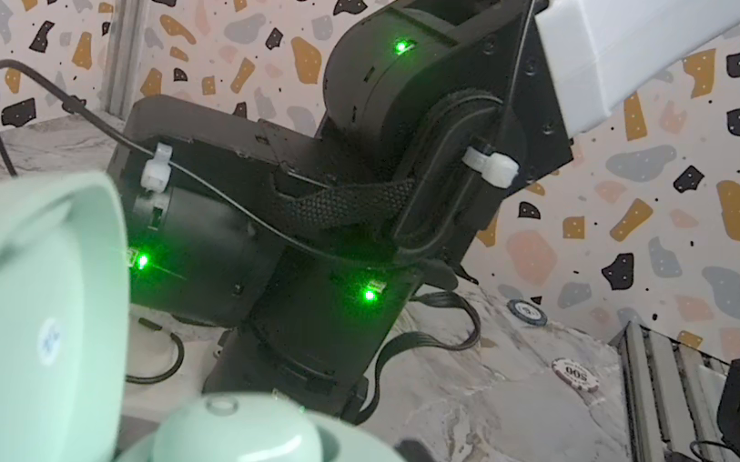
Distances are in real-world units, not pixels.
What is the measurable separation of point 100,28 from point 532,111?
0.762 m

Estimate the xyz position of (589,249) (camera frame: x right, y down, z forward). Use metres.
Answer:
(0.244, 0.014, 0.772)

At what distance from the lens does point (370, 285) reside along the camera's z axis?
22.5 centimetres

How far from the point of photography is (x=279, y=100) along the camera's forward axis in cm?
81.9

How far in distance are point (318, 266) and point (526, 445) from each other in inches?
14.11

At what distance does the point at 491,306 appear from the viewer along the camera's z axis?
69.8 cm

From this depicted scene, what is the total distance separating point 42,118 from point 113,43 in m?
0.153

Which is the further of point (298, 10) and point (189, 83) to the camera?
point (189, 83)

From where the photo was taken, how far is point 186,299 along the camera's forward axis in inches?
8.08

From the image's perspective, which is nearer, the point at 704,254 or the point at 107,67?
the point at 704,254

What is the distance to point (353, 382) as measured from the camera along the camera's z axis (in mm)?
247

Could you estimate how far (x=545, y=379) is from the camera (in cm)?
61.4

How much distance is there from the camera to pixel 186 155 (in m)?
0.190

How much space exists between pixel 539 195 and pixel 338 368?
57.6 centimetres

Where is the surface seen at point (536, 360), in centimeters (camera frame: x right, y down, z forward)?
(14.8, 10.9, 63.2)

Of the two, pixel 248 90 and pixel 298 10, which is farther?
pixel 248 90

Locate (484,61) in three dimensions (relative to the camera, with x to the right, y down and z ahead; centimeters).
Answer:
(3.6, -5.2, 20.5)

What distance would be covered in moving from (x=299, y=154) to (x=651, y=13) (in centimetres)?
12.9

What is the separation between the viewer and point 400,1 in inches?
9.78

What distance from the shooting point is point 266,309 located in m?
0.227

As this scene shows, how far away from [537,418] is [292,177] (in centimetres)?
41.8
